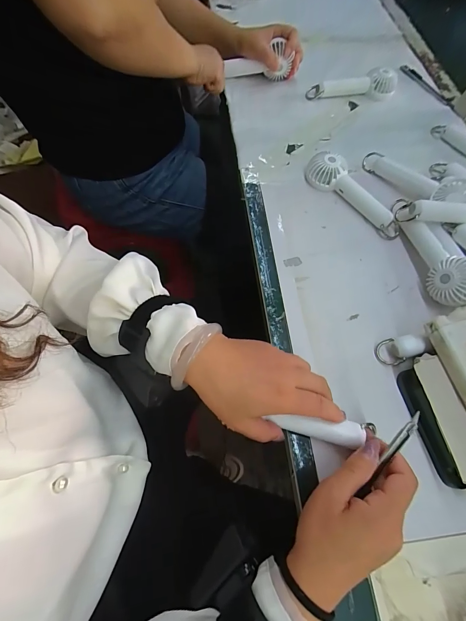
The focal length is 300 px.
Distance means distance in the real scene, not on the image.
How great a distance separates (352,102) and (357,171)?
166 millimetres

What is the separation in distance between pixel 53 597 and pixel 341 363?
0.31 meters

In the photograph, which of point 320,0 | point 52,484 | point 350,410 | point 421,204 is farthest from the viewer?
point 320,0

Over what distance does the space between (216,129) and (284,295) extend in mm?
1195

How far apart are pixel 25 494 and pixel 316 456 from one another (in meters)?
0.24

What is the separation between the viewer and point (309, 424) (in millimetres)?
293

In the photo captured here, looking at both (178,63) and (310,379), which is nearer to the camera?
(310,379)

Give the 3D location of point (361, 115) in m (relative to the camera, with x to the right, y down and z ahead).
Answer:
(0.224, -0.341, 0.526)

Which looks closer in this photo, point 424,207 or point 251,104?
point 424,207

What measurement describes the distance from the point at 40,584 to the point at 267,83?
0.72 m

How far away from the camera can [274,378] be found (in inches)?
10.27

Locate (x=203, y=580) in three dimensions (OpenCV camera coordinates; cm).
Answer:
(-2.6, 24.0, 26.7)

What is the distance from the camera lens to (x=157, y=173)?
2.035ft

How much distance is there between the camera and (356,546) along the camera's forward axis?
0.22 meters

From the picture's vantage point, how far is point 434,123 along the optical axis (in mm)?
535

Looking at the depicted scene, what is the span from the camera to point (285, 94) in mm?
544

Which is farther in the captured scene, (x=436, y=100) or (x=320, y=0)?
(x=320, y=0)

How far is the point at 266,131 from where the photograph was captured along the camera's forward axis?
0.50m

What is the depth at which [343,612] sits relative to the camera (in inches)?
9.96

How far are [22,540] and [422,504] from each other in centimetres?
33.3

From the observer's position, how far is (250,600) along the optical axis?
230 millimetres

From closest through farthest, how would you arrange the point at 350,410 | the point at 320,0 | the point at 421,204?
the point at 350,410, the point at 421,204, the point at 320,0

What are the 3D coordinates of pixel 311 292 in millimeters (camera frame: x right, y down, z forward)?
(98, -23, 378)
